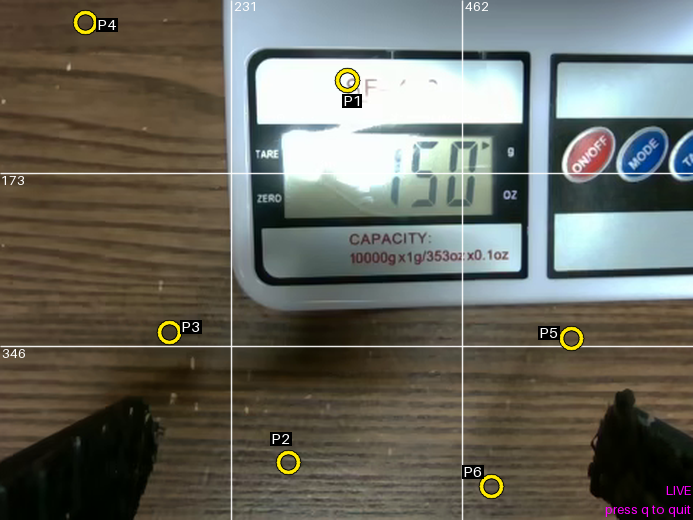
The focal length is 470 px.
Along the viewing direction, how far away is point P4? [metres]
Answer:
0.135
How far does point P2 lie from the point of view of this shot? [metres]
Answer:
0.131
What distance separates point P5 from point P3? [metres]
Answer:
0.113
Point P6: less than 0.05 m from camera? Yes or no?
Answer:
No
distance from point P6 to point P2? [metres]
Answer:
0.058
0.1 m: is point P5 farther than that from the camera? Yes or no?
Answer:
Yes
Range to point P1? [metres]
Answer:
0.113
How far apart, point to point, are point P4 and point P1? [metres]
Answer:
0.079
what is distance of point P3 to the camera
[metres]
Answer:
0.132
